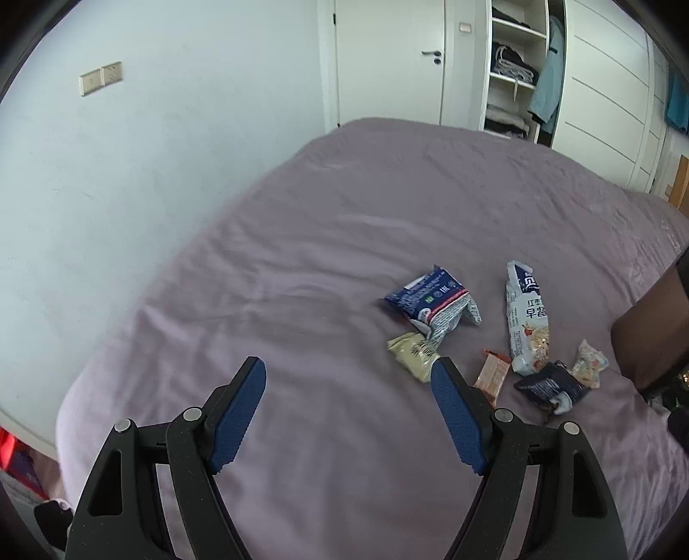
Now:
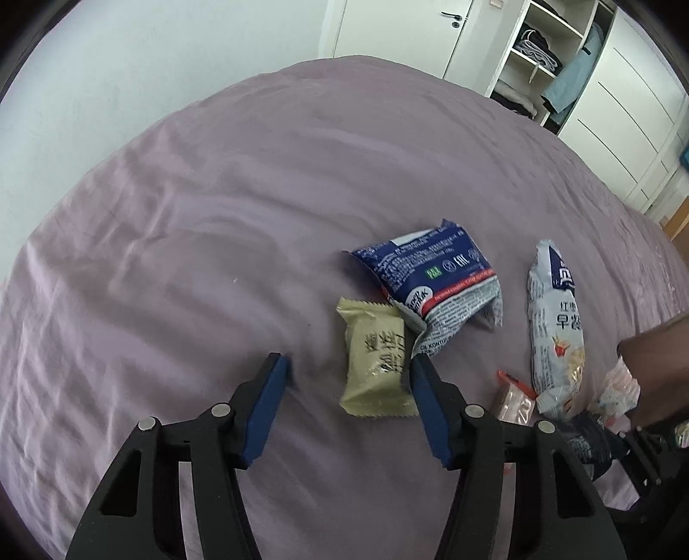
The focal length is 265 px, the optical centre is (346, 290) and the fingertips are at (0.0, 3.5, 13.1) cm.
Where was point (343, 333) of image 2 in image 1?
[391, 345]
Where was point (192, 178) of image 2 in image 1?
[278, 262]
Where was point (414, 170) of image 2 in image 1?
[417, 235]
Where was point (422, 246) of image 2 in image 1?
[422, 286]
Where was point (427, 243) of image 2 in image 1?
[424, 284]
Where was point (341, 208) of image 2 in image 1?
[375, 271]
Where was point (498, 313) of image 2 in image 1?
[475, 313]
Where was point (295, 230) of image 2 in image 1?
[351, 289]
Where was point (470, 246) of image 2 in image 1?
[449, 279]
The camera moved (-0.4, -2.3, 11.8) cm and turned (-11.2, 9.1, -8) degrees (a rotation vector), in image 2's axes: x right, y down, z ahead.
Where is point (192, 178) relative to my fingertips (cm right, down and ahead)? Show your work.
Same point in image 1: (278, 262)
Lens distortion: too large to triangulate
Estimated depth ≈ 16.3 cm
Right of the camera ≈ -11.7 cm
Down from the camera ≈ -8.5 cm
Offset = (right, down, depth) − fingertips = (-11.7, -8.5, 16.3) − (0.0, 3.5, 13.1) = (-11.7, -12.0, 3.2) cm
Would the fingertips close on that exact spot? no
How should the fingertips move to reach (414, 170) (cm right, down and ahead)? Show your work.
Same point in image 1: (417, 235)
Lens distortion: too large to triangulate
Estimated depth ≈ 21.2 cm
Right of the camera ≈ 6.0 cm
Down from the camera ≈ -10.7 cm
Offset = (right, down, depth) − fingertips = (6.0, -10.7, 21.2) − (0.0, 3.5, 13.1) = (6.0, -14.2, 8.1) cm
Would the fingertips close on that exact spot? no
